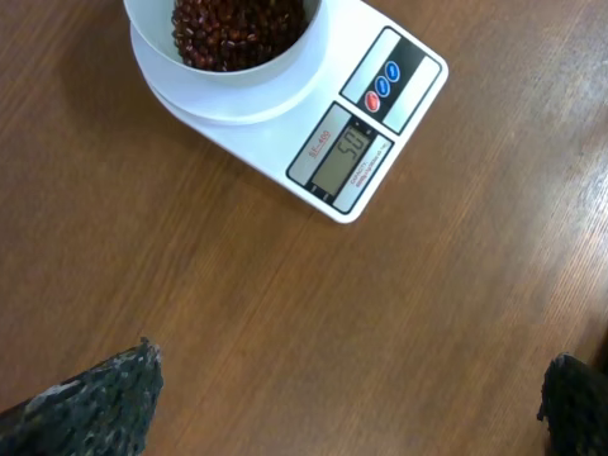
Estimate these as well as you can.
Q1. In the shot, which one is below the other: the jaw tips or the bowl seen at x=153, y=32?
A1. The jaw tips.

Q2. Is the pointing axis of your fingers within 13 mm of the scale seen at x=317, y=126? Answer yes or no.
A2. No.

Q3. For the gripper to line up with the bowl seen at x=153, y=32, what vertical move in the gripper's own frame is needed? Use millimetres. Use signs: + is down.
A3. -70

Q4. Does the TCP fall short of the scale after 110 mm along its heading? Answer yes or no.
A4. Yes.

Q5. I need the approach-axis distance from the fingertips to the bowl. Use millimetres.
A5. 214

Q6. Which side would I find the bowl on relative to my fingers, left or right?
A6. left

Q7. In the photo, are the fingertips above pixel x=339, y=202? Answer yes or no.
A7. No.

